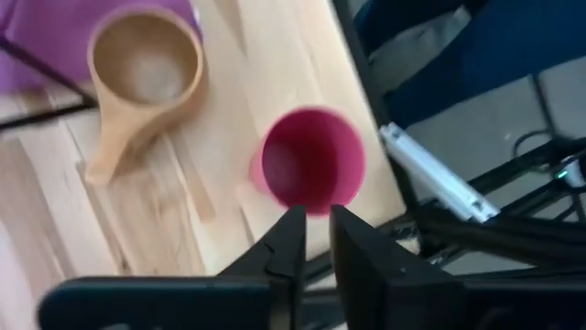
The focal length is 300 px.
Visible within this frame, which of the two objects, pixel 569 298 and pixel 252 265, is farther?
pixel 252 265

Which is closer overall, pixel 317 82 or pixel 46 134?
pixel 46 134

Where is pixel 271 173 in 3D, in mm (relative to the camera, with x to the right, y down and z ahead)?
(-25, 7, 322)

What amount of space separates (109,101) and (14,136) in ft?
0.38

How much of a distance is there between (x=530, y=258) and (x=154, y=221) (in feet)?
1.12

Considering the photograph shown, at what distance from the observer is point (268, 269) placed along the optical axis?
0.06 meters

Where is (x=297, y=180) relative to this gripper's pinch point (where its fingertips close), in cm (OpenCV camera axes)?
(-0.8, -0.5, 22.0)

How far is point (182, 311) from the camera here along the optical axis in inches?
1.39

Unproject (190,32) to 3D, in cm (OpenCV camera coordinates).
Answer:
(-8.7, -11.3, 24.6)

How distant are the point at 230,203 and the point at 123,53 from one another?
17.3 centimetres

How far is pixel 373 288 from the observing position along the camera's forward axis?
0.214 ft

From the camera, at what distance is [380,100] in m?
0.37

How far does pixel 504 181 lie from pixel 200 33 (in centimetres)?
43.1

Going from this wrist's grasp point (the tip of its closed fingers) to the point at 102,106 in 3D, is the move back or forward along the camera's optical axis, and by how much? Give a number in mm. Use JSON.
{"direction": "forward", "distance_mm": 119}

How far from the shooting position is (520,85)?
1.56 m

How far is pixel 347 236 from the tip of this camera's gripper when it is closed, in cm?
2.9

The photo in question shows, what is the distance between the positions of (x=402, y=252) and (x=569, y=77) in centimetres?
206.8

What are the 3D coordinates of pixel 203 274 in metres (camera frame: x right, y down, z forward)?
(-0.094, 0.110, 0.304)

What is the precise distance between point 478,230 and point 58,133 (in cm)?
42.0

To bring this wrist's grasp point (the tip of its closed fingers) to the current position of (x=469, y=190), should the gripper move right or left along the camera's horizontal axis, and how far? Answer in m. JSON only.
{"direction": "right", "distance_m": 0.177}

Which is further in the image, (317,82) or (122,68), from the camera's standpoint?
(317,82)

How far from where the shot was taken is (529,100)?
1569 mm

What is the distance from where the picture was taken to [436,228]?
0.35m

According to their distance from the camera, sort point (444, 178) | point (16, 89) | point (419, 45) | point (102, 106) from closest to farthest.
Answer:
1. point (102, 106)
2. point (16, 89)
3. point (444, 178)
4. point (419, 45)

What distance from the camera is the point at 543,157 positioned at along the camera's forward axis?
428mm

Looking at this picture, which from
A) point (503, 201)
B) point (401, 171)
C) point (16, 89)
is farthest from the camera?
point (503, 201)

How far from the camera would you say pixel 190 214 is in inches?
11.95
